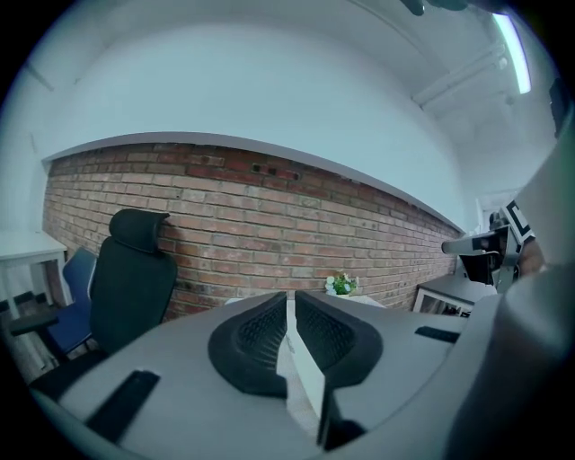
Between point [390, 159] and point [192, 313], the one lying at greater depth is point [390, 159].
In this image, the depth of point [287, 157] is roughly 569 millimetres.
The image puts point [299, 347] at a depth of 347 millimetres.
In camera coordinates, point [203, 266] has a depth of 535 millimetres.
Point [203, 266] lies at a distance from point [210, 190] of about 342 millimetres.
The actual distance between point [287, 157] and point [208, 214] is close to 429 millimetres.
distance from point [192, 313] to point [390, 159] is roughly 1352 millimetres
